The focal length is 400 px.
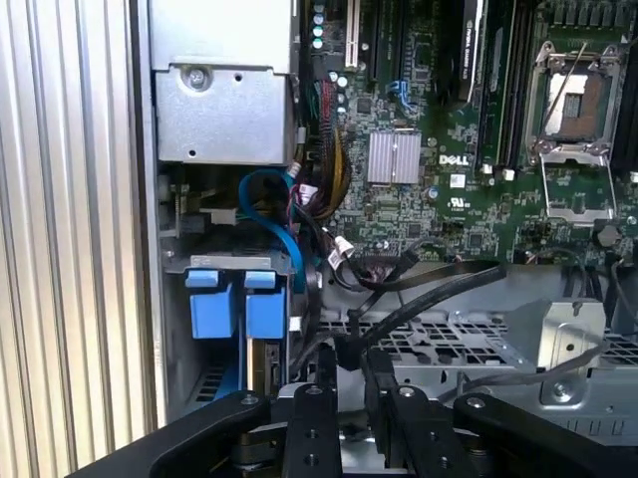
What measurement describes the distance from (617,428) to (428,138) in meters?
0.28

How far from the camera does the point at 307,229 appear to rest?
29.2 centimetres

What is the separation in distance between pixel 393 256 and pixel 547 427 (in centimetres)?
26.0

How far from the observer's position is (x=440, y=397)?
29.3 cm

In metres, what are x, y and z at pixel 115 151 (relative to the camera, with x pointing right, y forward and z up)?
(-0.185, 0.353, 0.083)

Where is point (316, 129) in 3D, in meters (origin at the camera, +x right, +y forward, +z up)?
(-0.003, 0.332, 0.096)

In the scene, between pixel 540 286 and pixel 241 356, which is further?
pixel 540 286

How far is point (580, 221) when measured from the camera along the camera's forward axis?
32.3 centimetres

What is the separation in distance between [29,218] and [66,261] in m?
0.05

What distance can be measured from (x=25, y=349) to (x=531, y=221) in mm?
498

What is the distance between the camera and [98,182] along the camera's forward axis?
35.7 centimetres

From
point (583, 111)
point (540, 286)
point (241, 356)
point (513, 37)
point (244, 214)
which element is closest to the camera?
point (241, 356)

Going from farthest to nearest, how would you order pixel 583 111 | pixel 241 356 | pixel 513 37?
1. pixel 583 111
2. pixel 513 37
3. pixel 241 356

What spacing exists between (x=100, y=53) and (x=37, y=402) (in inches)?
13.47

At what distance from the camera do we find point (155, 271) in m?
0.20

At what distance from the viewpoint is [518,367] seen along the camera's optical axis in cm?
29.5

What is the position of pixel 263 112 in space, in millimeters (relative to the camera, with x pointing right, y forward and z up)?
(-27, 193, 64)

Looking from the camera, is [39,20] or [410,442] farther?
[39,20]

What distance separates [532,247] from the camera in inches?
14.25

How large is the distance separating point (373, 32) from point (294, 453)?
320 millimetres

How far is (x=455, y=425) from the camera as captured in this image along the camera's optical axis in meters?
0.11

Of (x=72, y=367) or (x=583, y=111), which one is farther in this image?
(x=72, y=367)

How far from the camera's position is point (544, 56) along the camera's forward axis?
0.33 metres
